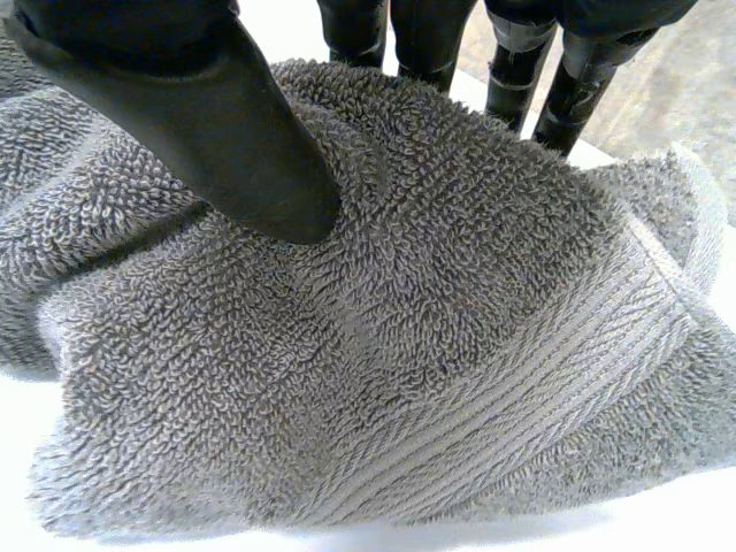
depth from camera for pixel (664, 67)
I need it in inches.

22.7

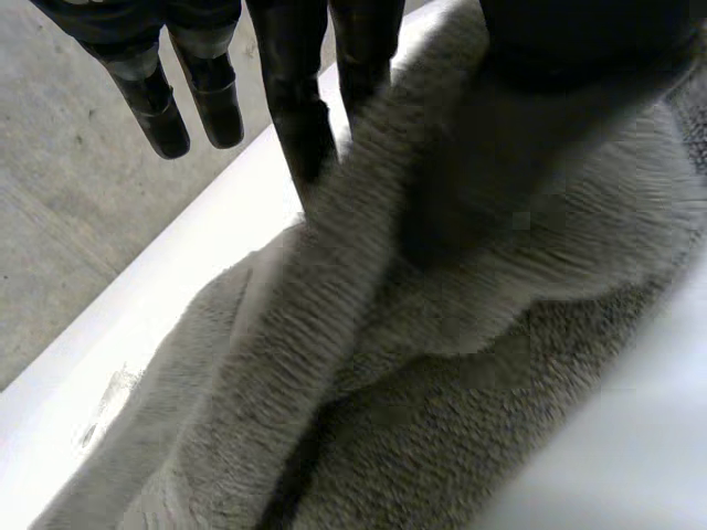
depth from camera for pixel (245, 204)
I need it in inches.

19.1

